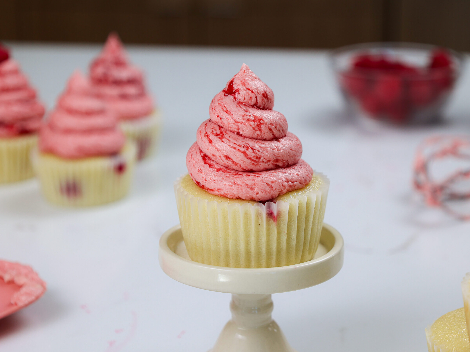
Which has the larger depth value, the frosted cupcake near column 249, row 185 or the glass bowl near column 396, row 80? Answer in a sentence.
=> Of the frosted cupcake near column 249, row 185 and the glass bowl near column 396, row 80, the more distant from the viewpoint is the glass bowl.
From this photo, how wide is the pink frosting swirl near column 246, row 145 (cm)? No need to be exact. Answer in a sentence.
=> To fit around the pink frosting swirl near column 246, row 145, the fingers should spread 6 centimeters.
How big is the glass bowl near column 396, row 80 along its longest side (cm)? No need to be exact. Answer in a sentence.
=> Taking its longest dimension, the glass bowl near column 396, row 80 measures about 11 centimeters.
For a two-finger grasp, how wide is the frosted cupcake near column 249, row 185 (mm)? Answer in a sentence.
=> Width-wise, the frosted cupcake near column 249, row 185 comes in at 68 millimeters.
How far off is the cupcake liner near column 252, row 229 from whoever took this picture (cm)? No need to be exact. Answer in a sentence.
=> From the lens, the cupcake liner near column 252, row 229 is about 39 centimeters away.
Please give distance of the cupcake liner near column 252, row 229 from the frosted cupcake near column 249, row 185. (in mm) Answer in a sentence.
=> Going straight from the cupcake liner near column 252, row 229 to the frosted cupcake near column 249, row 185 covers 20 millimeters.
